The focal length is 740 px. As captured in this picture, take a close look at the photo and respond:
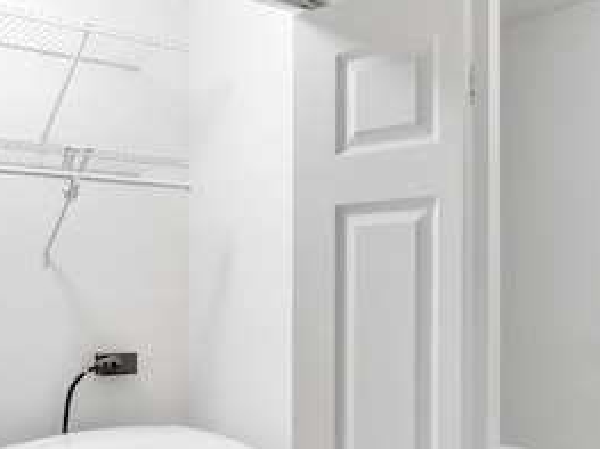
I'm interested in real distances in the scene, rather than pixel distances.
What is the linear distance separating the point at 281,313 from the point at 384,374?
82 cm

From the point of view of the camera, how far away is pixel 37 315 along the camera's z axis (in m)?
2.33

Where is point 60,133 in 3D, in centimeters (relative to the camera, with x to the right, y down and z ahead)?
(-80, -30, 245)

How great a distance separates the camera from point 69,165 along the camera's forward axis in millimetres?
2330

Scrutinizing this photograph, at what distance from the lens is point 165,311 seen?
2.63 m

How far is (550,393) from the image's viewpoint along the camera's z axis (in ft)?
8.62

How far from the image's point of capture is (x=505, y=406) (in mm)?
2774

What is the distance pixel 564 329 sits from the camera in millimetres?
2615

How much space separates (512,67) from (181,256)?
1394 mm

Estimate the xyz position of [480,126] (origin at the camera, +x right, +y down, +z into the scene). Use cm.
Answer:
(35, -19, 153)

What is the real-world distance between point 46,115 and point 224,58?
2.07 feet

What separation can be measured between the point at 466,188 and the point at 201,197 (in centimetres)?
141

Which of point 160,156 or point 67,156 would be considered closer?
point 67,156

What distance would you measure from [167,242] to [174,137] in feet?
1.27

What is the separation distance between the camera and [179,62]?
2.75 metres

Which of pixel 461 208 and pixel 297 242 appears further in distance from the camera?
pixel 297 242

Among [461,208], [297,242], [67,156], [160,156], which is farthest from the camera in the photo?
[160,156]

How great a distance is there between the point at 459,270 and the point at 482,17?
0.47m

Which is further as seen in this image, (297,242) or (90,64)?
(90,64)

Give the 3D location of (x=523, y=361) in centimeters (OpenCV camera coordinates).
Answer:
(79, 50, 272)

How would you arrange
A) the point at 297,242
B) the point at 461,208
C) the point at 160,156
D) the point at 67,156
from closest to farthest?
the point at 461,208, the point at 297,242, the point at 67,156, the point at 160,156

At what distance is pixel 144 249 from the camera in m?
2.60

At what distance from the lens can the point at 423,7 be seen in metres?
1.49
